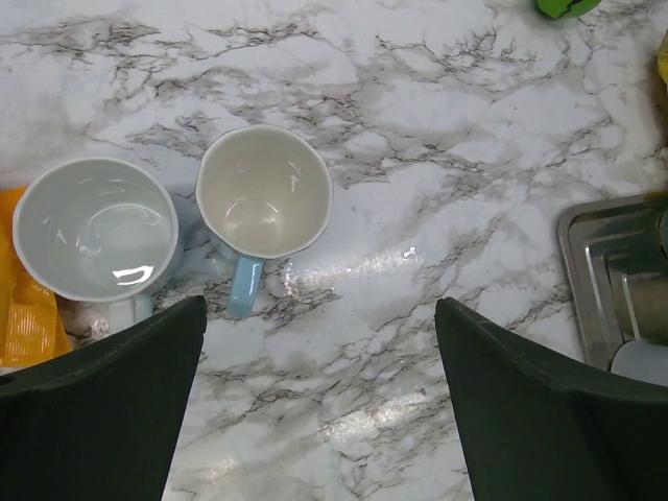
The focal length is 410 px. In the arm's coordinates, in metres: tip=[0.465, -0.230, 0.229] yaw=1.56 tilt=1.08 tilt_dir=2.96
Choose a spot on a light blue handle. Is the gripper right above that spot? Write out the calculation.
Light blue handle: at (245, 286)
Going straight down, the gripper lands at: (257, 319)
Error right in the image: about -0.019 m
Error up in the image: about 0.017 m
Image right, in the arm's axes = (cos(yaw), sin(yaw)) = (cos(1.56), sin(1.56)) = (0.011, 1.000)
Image up, in the arm's axes = (-sin(yaw), cos(yaw)) = (-1.000, 0.011)
Move = error right * image right + error up * image up = -0.019 * (0.011, 1.000) + 0.017 * (-1.000, 0.011) = (-0.017, -0.019) m
New position = tip + move = (0.465, -0.230) + (-0.017, -0.019) = (0.448, -0.249) m
Distance to move = sqrt((-0.017)^2 + (-0.019)^2) = 0.025 m
Lined up (within 0.02 m)? 0.025 >= 0.02, so no
